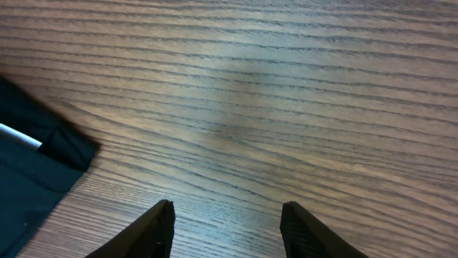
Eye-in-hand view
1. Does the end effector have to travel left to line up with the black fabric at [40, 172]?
Yes.
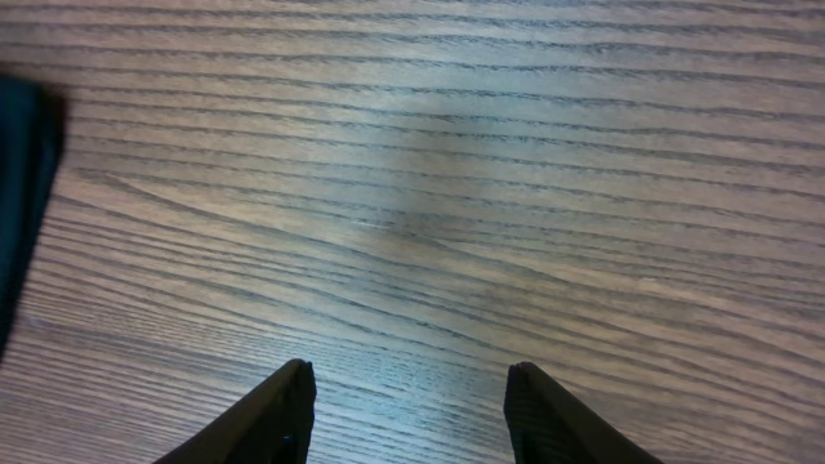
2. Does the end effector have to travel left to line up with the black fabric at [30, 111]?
Yes.
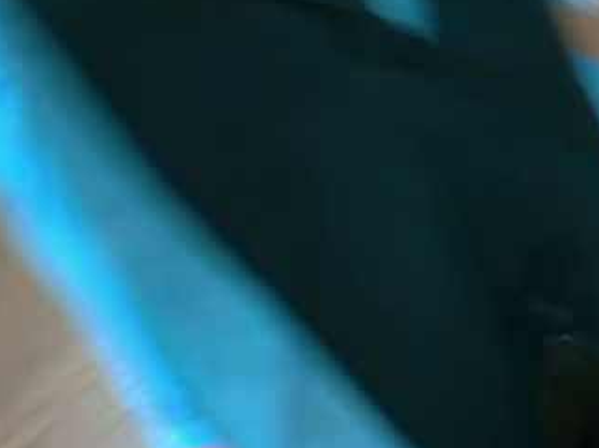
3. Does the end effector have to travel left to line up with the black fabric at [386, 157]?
No.
